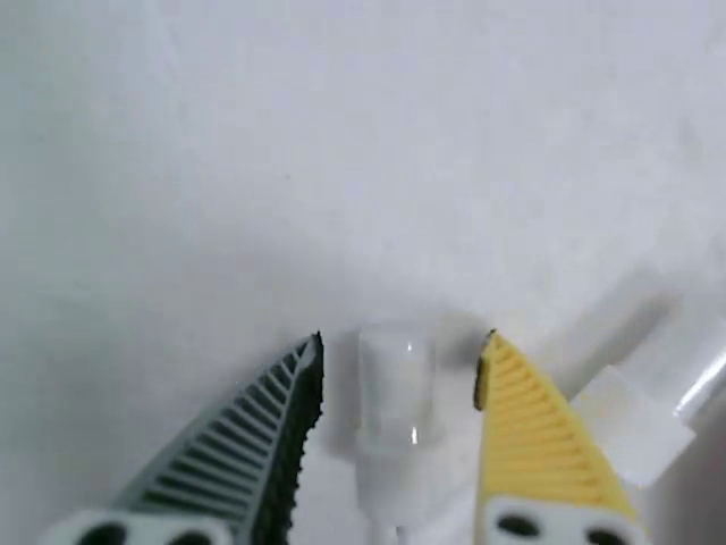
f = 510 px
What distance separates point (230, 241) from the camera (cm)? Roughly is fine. The depth is 15 centimetres.
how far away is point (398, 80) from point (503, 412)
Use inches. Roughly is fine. Best guess: 3 inches.
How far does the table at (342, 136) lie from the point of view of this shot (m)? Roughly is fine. Roughly 0.14 metres from the viewpoint.
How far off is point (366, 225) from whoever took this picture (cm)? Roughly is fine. Roughly 14 centimetres.
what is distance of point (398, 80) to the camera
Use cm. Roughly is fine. Estimated at 14 centimetres.
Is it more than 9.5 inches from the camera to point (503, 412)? Nope.
